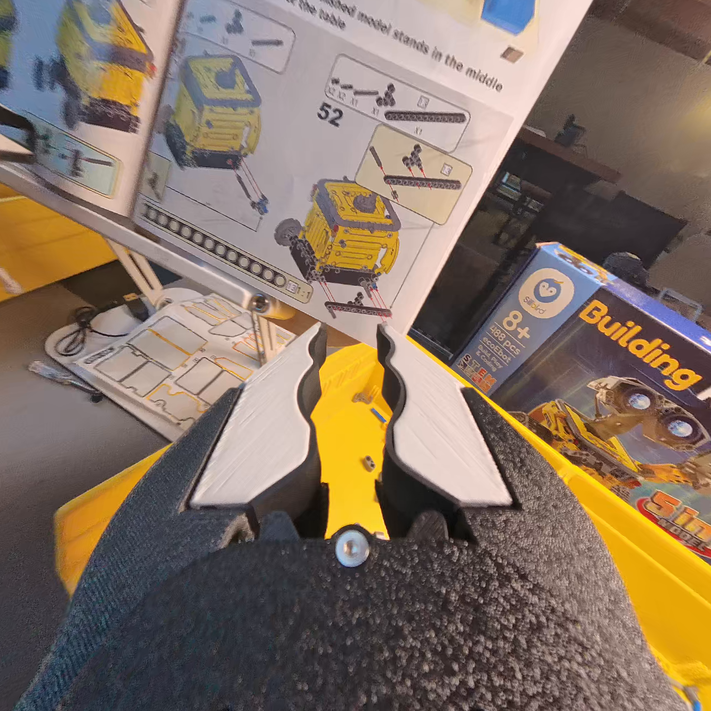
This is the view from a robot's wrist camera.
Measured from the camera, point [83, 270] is 363 millimetres away.
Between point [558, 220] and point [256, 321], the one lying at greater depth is point [558, 220].
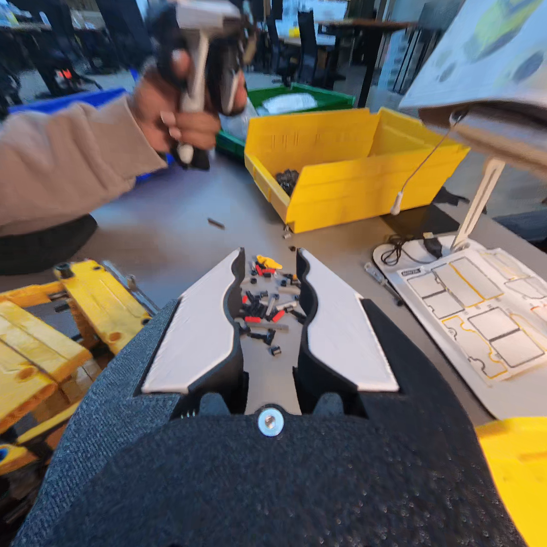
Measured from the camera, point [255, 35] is 168 millimetres away.
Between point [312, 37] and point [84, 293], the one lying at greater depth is point [312, 37].
